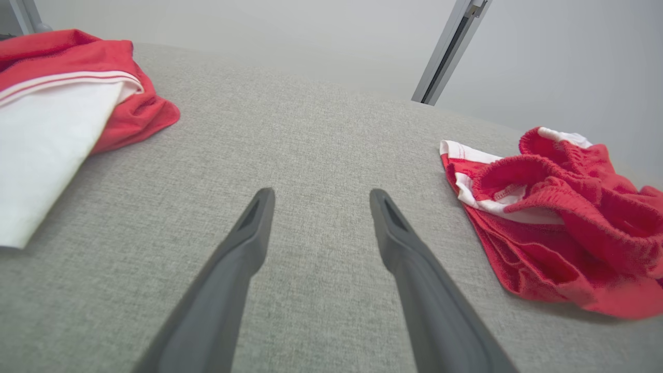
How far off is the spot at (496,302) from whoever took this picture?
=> The spot at (496,302) sits about 15.2 cm away.
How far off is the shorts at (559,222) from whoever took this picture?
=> The shorts at (559,222) sits about 16.6 cm away.
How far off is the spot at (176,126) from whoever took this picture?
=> The spot at (176,126) sits about 20.9 cm away.
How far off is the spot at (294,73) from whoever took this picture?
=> The spot at (294,73) sits about 32.3 cm away.
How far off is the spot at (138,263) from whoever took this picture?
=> The spot at (138,263) sits about 12.8 cm away.
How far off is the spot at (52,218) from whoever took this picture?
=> The spot at (52,218) sits about 13.4 cm away.
